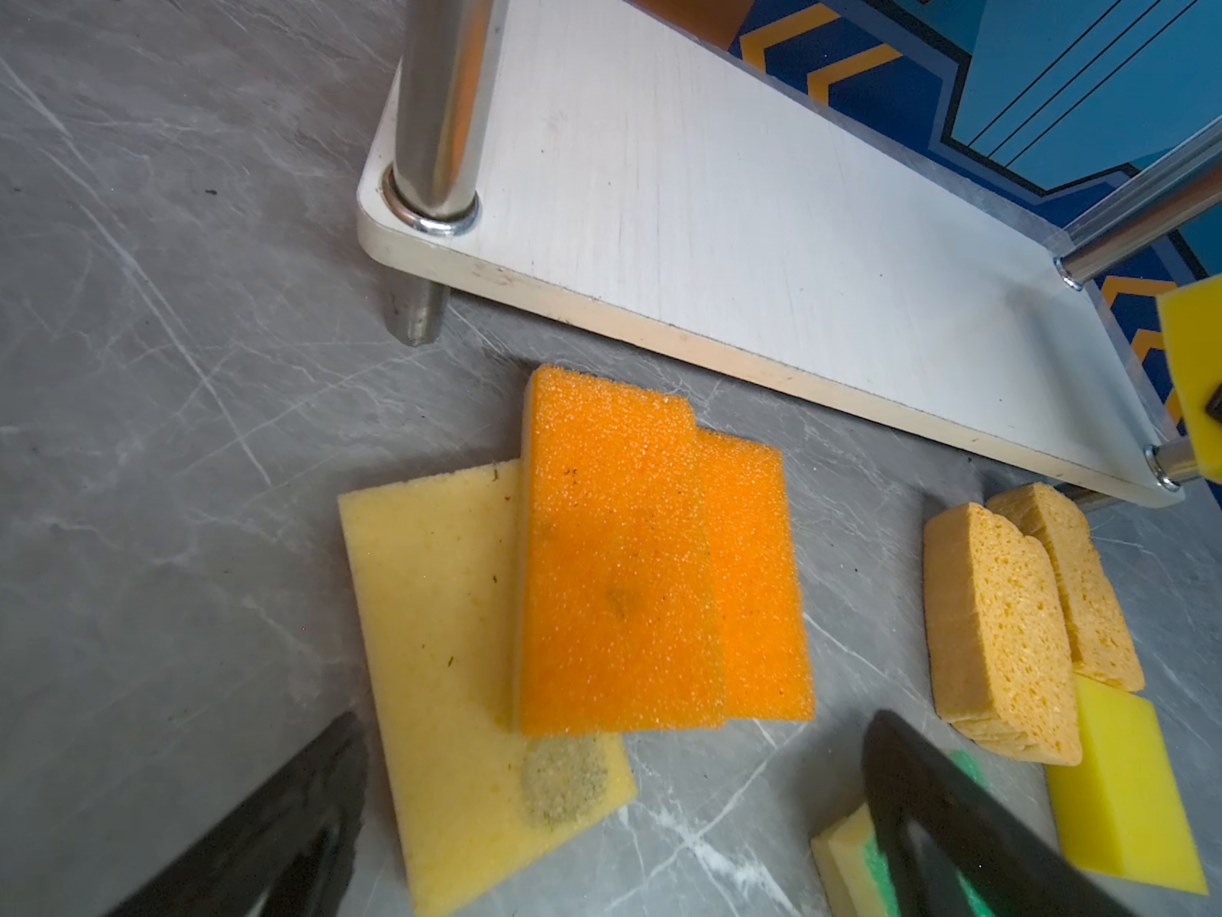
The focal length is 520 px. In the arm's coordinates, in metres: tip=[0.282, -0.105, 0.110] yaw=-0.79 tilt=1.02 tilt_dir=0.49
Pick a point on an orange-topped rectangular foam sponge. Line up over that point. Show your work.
Orange-topped rectangular foam sponge: pixel (619, 666)
Going straight down, the gripper lands at: (505, 746)
Gap right in the picture: about 0.028 m
Gap up in the picture: about 0.020 m
Picture right, in the arm's axes = (cos(yaw), sin(yaw)) = (cos(-0.79), sin(-0.79)) = (0.704, -0.710)
Picture up, in the arm's axes = (-sin(yaw), cos(yaw)) = (0.710, 0.704)
Move = gap right * picture right + gap up * picture up = 0.028 * (0.704, -0.710) + 0.020 * (0.710, 0.704) = (0.034, -0.006) m
Goal = tip + move = (0.282, -0.105) + (0.034, -0.006) = (0.316, -0.111) m
Length of the move = sqrt(0.034^2 + (-0.006)^2) = 0.035 m
Lined up to begin with (within 0.02 m)? 0.035 >= 0.02, so no
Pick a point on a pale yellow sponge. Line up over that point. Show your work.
Pale yellow sponge: pixel (1036, 507)
Going straight down, the gripper lands at: (505, 746)
Gap right in the picture: about 0.320 m
Gap up in the picture: about 0.120 m
Picture right, in the arm's axes = (cos(yaw), sin(yaw)) = (cos(-0.79), sin(-0.79)) = (0.704, -0.710)
Picture up, in the arm's axes = (-sin(yaw), cos(yaw)) = (0.710, 0.704)
Move = gap right * picture right + gap up * picture up = 0.320 * (0.704, -0.710) + 0.120 * (0.710, 0.704) = (0.310, -0.143) m
Goal = tip + move = (0.282, -0.105) + (0.310, -0.143) = (0.592, -0.248) m
Length of the move = sqrt(0.310^2 + (-0.143)^2) = 0.341 m
Lined up to begin with (within 0.02 m)? 0.341 >= 0.02, so no
